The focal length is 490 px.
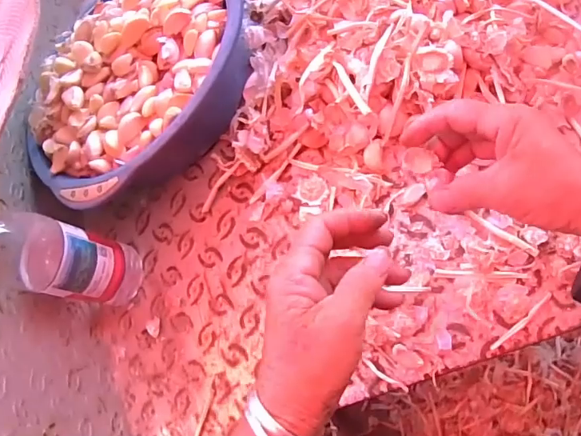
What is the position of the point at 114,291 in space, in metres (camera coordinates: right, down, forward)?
(-0.179, 0.063, 0.470)

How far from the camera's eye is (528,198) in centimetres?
24.6

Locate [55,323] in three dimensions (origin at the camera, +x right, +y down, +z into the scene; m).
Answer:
(-0.243, 0.088, 0.454)

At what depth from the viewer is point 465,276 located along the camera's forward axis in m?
0.375

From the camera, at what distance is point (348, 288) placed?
261 mm

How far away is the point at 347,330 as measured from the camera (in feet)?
0.793

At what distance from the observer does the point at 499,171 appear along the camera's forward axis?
262 mm

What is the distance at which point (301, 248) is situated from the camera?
0.273 metres

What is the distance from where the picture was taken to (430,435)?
617 millimetres

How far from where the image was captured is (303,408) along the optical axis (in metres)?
0.236

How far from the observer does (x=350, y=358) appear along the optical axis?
0.784 feet

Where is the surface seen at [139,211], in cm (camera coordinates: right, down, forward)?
(-17.0, -1.4, 54.0)
